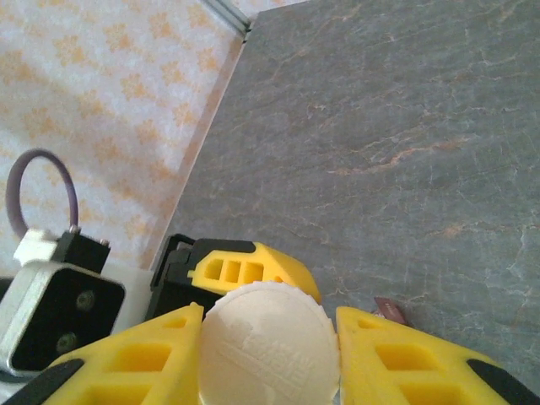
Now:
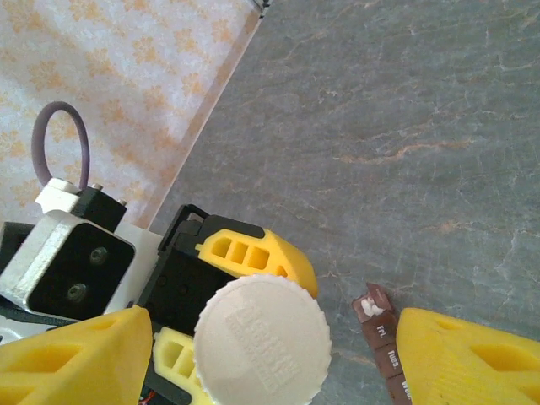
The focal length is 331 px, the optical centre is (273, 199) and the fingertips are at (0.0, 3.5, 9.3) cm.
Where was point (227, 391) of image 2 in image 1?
out of view
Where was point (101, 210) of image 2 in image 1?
[82, 253]
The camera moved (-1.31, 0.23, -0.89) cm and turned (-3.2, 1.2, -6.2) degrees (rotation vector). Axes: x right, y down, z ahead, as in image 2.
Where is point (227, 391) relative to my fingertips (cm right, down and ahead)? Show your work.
Same point in image 1: out of view, so can't triangulate
Depth by eye ≈ 9.1 cm
Right of the camera = (x - centre x) × depth / focal length = (227 - 273) × 9.1 / 331 = -1.3 cm
Down from the camera = (y - centre y) × depth / focal length = (391 - 199) × 9.1 / 331 = 5.3 cm
From the fingertips = (right, down, depth) - fingertips = (-1.3, 5.3, 9.1) - (0.0, 3.5, 9.3) = (-1.3, 1.8, -0.2) cm
Would the fingertips close on that exact spot? maybe
